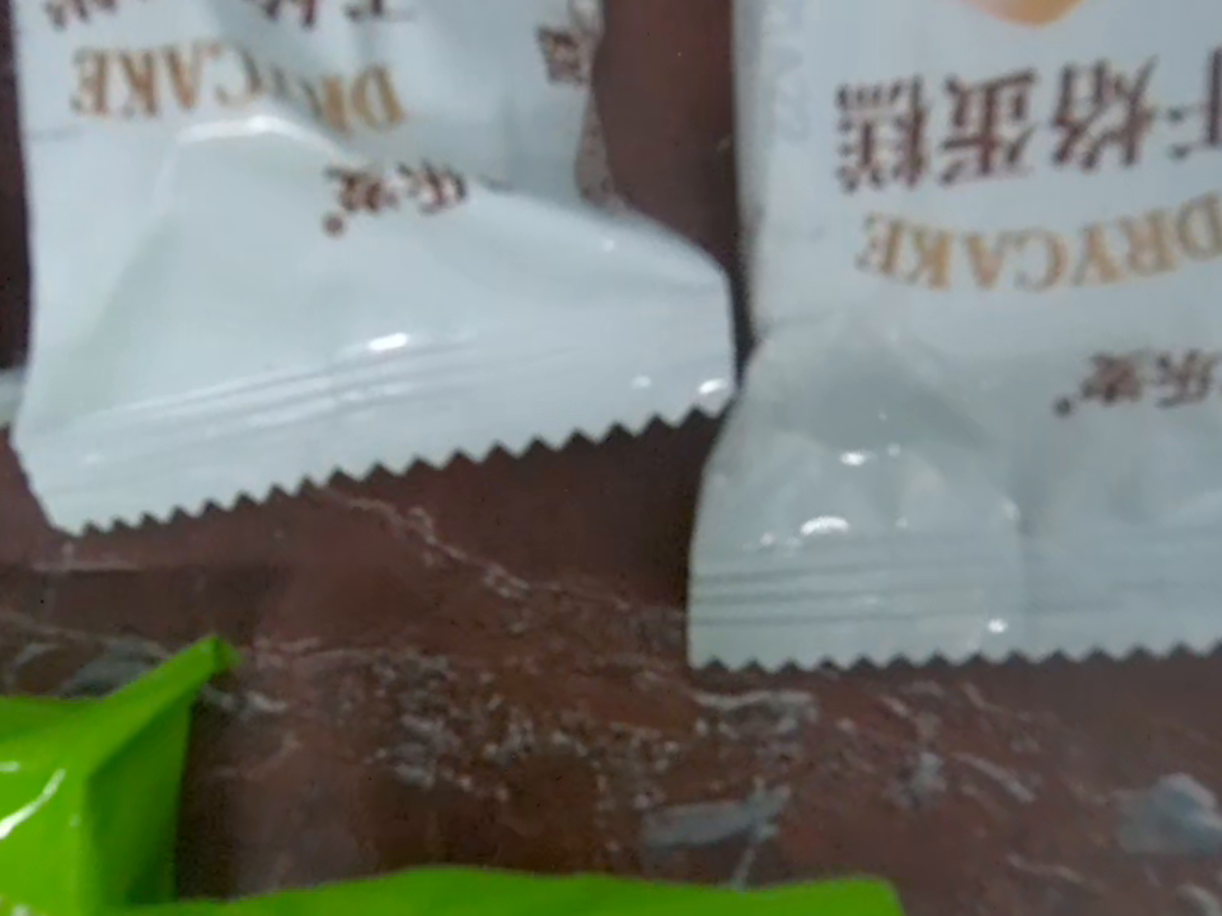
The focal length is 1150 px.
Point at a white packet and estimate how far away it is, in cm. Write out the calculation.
Pixel: (345, 277)
Endpoints: (17, 30), (599, 0)
Apparent span = √((599 − 17)² + (30 − 0)²) = 583 px
True span ≈ 4.4 cm
Depth = focal length × true span ÷ apparent span = 1150 × 4.4 ÷ 583 = 8.7 cm
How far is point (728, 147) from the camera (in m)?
0.099
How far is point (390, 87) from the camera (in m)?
0.081
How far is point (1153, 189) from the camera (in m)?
0.084
